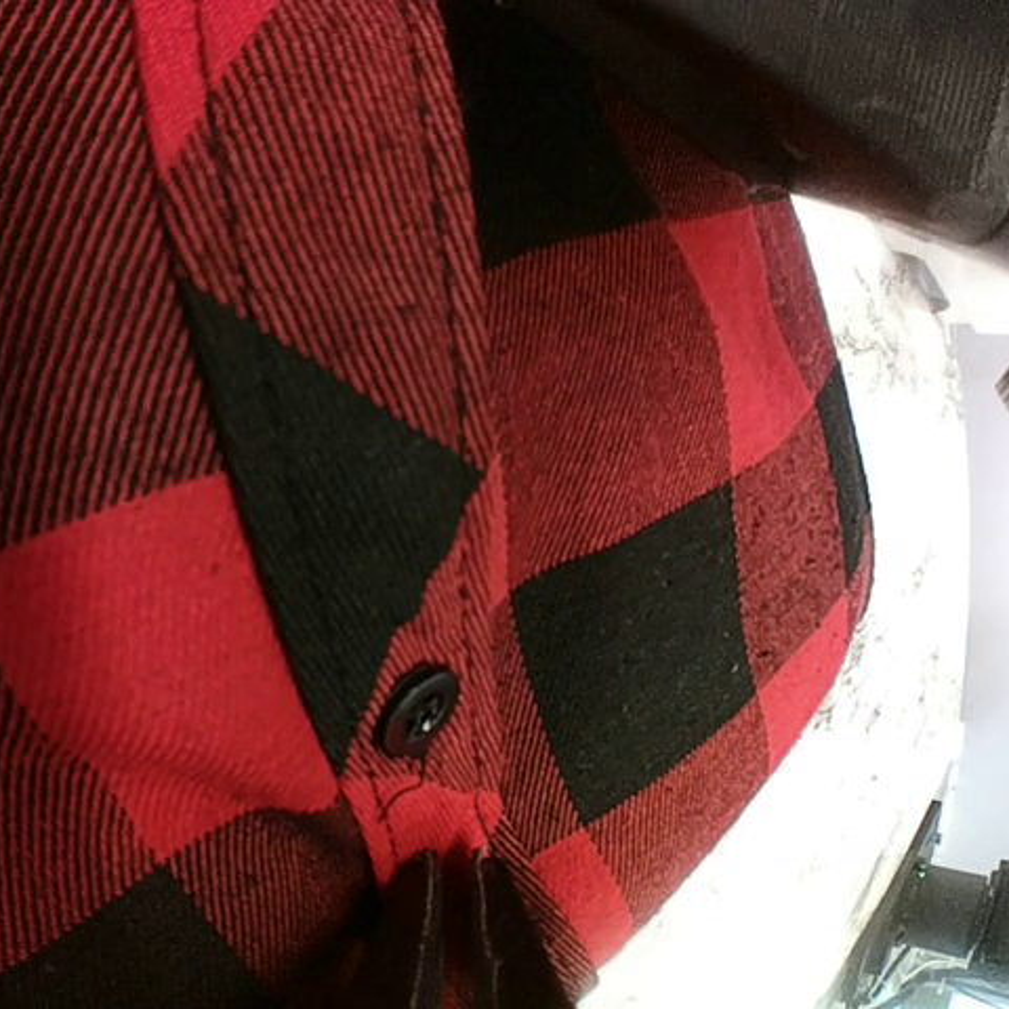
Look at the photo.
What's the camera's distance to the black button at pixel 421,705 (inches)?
About 3.1 in from the camera.

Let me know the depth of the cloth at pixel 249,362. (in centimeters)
It's 6.0 cm away.

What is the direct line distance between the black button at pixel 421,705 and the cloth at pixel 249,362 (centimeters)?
Close to 4.3 cm.

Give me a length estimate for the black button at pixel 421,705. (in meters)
It comes to about 0.012 m.

